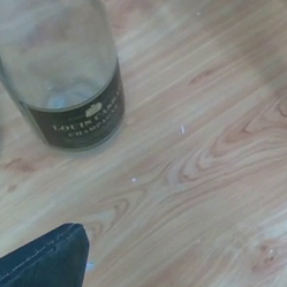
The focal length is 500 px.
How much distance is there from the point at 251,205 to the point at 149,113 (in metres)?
0.126

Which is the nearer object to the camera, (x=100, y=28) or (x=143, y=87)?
(x=100, y=28)

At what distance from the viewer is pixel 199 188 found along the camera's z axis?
0.438 m

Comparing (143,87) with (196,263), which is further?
(143,87)

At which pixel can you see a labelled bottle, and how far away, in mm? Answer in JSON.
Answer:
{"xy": [61, 58], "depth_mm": 316}

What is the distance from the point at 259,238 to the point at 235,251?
0.025 meters

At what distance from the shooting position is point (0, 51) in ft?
1.009

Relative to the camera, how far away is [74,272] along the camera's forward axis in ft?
0.471

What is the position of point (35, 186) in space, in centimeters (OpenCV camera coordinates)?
(-9.1, 3.7, 44.5)

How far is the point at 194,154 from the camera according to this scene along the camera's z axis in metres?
0.449

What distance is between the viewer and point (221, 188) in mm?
437

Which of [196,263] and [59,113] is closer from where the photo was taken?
[59,113]

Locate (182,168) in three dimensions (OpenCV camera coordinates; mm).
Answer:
(36, 23, 445)

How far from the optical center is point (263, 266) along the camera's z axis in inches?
16.13

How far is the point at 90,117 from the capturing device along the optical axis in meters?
0.377

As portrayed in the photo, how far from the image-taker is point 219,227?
0.424 meters

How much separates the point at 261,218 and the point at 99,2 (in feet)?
0.733

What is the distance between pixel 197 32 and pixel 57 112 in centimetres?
19.9
